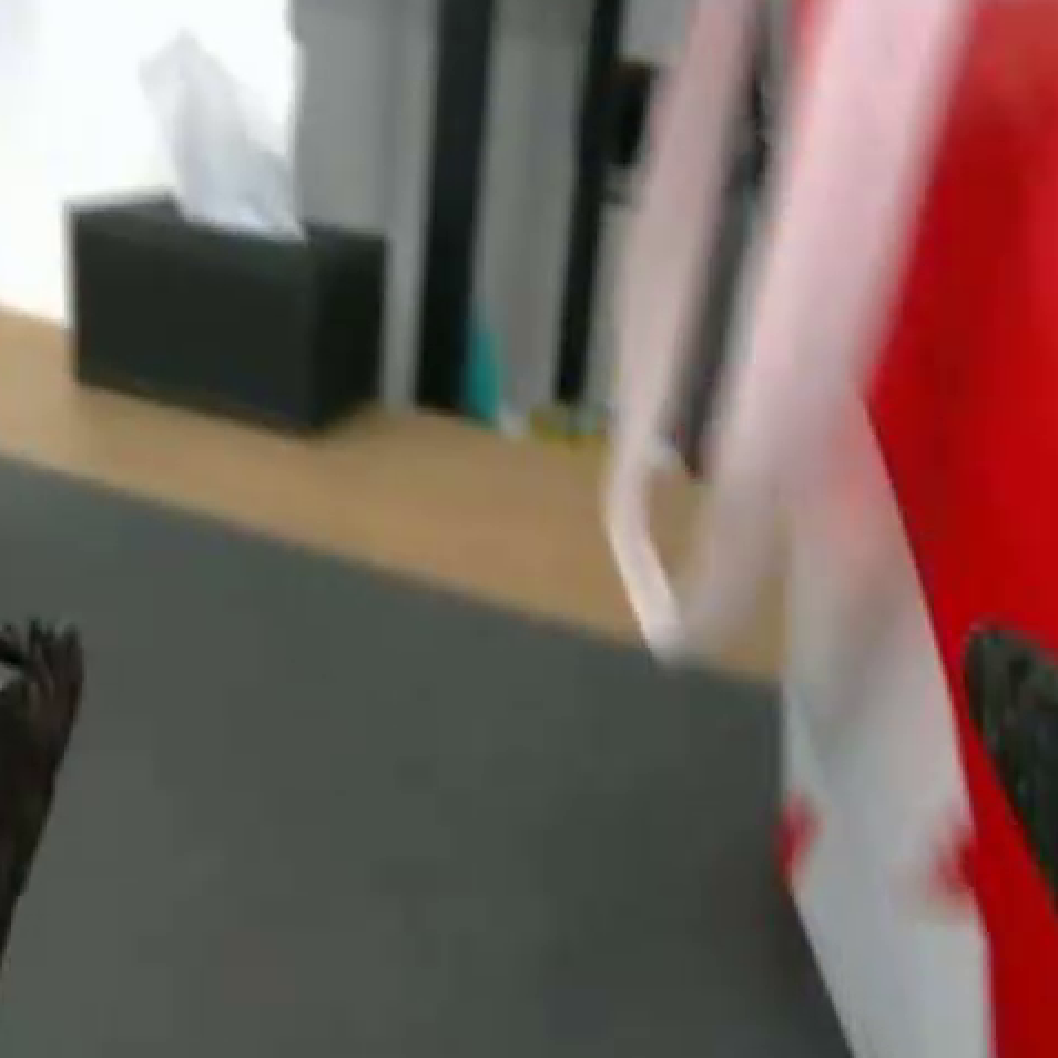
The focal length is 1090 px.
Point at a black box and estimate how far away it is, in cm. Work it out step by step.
Position in the image: (211, 318)
Edges: (72, 288), (380, 340)
Size in pixels = sqrt((380 - 72)**2 + (340 - 288)**2) = 312 px
Physical size ~ 22.6 cm
Distance from the camera = focal length * physical size / size in pixels = 1090 * 22.6 / 312 = 79.0 cm
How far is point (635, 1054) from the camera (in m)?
0.34
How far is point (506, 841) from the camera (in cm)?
41.6
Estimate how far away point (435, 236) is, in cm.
94.2
